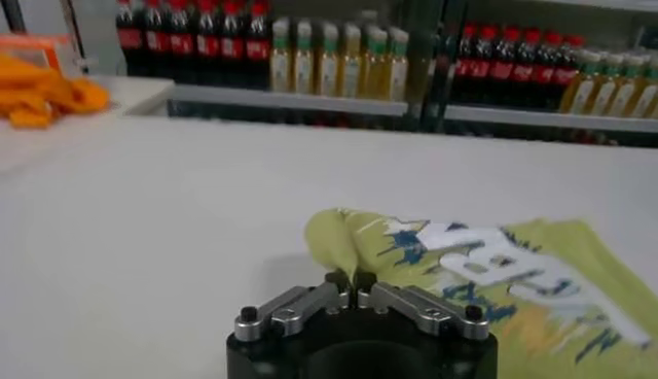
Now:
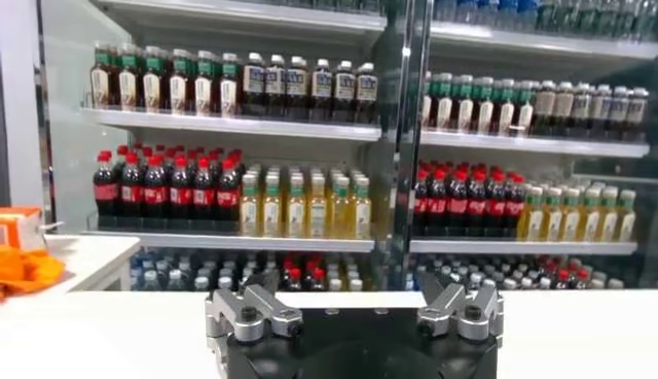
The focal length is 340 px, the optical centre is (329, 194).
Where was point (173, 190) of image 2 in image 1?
[200, 38]
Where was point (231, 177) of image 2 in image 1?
[261, 26]
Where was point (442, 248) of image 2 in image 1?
[478, 116]
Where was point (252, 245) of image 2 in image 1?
[282, 103]
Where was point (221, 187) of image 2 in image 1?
[250, 38]
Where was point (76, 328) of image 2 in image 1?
[135, 140]
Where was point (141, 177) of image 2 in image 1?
[165, 22]
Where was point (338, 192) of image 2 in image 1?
[374, 48]
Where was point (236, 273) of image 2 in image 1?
hidden
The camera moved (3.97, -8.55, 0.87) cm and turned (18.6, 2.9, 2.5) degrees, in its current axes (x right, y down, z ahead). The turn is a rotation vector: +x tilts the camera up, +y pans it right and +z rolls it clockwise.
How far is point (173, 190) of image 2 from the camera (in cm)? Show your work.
In image 1: (200, 38)
Lens distortion: small
Corrected for the turn = (200, 38) rotated by (-18.6, -2.9, -2.5) degrees = (188, 162)
Disparity in y = 162 - 190 = -28 px
Pixels from centre = 162 - 194 = -32 px
Depth = (focal length * move down - pixels from centre * move ahead) / disparity = (340 * (-8.55) - (-32) * 0.87) / (-28) = (-2907 - (-27.84)) / (-28) = -2879.16 / (-28) = 102.8 cm
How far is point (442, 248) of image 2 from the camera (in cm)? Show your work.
In image 1: (478, 116)
Lens distortion: small
Corrected for the turn = (478, 116) rotated by (-18.6, -2.9, -2.5) degrees = (454, 222)
Disparity in y = 222 - 248 = -26 px
Pixels from centre = 222 - 194 = 28 px
Depth = (focal length * move down - pixels from centre * move ahead) / disparity = (340 * (-8.55) - 28 * 0.87) / (-26) = (-2907 - 24.36) / (-26) = -2931.36 / (-26) = 112.7 cm
